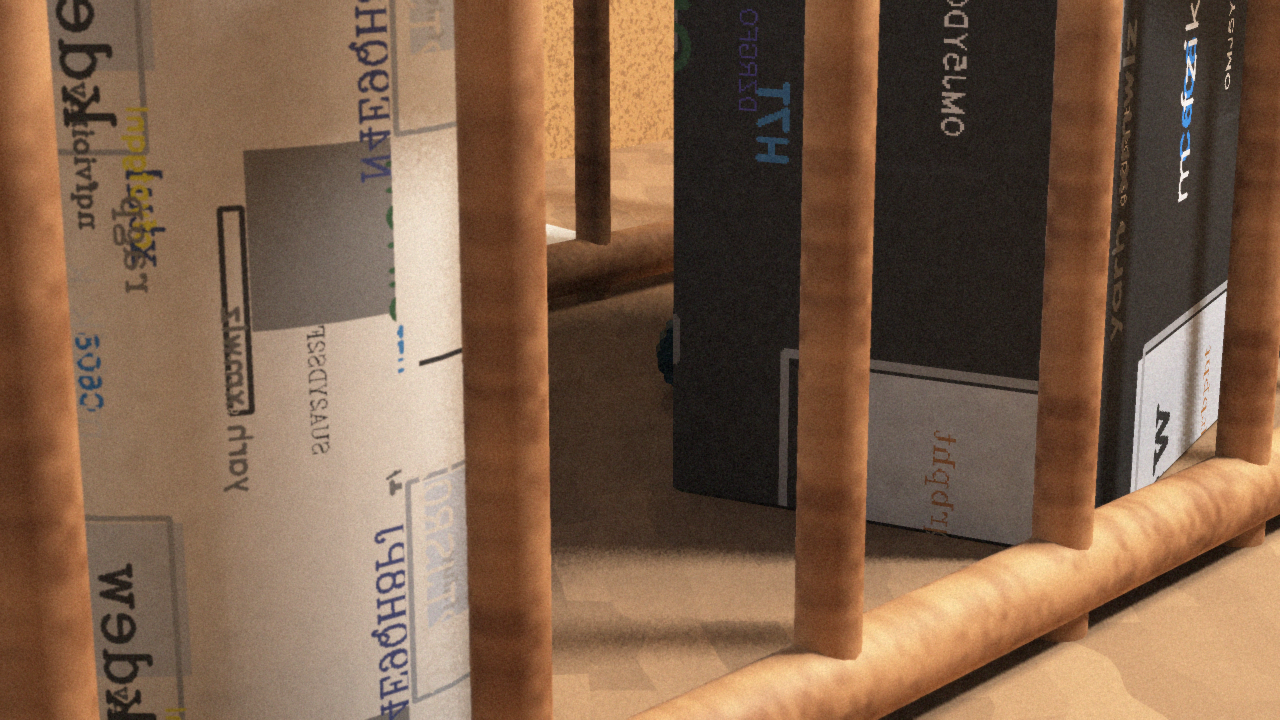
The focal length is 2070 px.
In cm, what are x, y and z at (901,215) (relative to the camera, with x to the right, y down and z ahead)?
(3.5, -1.9, 27.7)

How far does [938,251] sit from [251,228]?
11.8cm

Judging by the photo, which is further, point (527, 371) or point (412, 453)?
point (412, 453)

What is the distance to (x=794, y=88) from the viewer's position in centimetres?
28.0

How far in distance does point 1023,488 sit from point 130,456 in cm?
13.3

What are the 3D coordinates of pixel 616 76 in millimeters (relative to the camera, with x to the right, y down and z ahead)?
(-7, -84, 611)

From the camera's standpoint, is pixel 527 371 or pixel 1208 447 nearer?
pixel 527 371

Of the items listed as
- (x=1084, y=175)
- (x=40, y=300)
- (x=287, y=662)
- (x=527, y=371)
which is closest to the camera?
(x=40, y=300)

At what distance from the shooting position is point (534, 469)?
17.5cm

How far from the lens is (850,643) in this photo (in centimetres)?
21.4

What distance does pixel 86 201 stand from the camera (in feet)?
0.59

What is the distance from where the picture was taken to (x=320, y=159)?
0.605 ft

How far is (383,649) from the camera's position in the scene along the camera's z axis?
19.9 centimetres

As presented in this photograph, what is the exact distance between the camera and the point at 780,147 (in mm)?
283

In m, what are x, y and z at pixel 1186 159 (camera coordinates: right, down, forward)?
(0.079, -0.029, 0.299)

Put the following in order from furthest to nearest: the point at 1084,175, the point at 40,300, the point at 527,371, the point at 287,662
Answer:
the point at 1084,175 → the point at 287,662 → the point at 527,371 → the point at 40,300

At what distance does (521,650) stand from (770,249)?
0.12 meters

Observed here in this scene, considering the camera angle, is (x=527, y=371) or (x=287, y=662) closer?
(x=527, y=371)

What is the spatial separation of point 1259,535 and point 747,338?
0.07 metres

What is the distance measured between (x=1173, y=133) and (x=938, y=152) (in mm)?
41

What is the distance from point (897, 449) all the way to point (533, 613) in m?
0.12

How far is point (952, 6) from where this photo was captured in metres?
0.27

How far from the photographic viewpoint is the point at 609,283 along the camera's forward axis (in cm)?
42.5
